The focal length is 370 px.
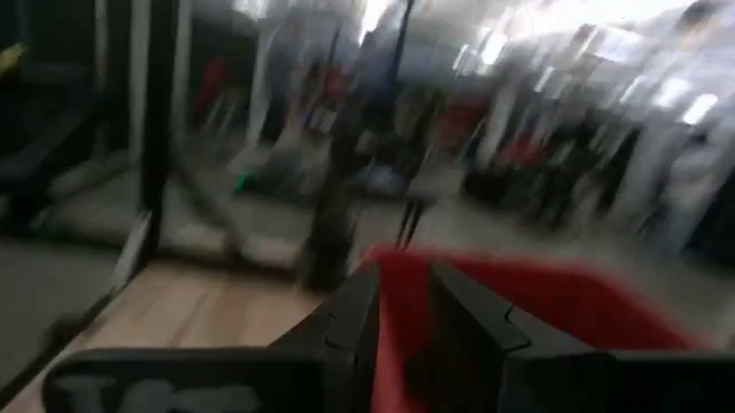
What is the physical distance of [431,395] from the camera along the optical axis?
0.56 meters

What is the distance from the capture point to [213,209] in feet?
2.44

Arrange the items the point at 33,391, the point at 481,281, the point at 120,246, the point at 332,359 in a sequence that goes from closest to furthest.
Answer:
the point at 332,359 < the point at 33,391 < the point at 481,281 < the point at 120,246

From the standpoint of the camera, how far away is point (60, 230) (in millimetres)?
773

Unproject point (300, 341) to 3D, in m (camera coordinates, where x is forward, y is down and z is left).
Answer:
(0.061, 0.022, 0.012)

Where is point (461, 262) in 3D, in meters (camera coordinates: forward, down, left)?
(0.613, 0.090, -0.150)

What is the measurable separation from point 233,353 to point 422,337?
2.158 feet

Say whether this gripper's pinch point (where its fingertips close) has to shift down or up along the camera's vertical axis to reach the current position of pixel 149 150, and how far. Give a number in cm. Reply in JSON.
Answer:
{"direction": "up", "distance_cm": 12.5}

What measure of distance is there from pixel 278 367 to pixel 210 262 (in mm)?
835

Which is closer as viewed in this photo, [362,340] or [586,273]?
[362,340]

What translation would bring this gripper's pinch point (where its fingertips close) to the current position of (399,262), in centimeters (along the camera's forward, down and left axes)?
(48.4, 6.8, -3.5)

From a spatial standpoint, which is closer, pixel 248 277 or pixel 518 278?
pixel 518 278

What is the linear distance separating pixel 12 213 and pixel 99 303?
32.0cm

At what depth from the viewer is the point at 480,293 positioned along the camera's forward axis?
81 millimetres

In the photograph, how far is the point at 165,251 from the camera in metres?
0.79

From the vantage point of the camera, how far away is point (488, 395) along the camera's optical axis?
0.215ft

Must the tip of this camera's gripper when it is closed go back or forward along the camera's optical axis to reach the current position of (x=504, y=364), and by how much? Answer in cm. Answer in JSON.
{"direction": "back", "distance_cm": 5.0}

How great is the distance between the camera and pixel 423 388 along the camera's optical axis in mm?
570

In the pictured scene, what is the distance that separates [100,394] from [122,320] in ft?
2.27

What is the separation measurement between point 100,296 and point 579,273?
2.737 ft

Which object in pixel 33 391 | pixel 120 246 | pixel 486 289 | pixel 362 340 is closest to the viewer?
pixel 362 340

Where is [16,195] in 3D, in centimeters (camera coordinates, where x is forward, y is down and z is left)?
(72.2, -2.4, 69.5)

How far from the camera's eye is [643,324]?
1.821ft

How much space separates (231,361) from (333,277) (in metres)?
0.79

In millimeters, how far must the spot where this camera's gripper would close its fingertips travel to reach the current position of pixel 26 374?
610

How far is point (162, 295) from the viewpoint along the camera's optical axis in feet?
2.22

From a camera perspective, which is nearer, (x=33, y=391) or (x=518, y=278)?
(x=33, y=391)
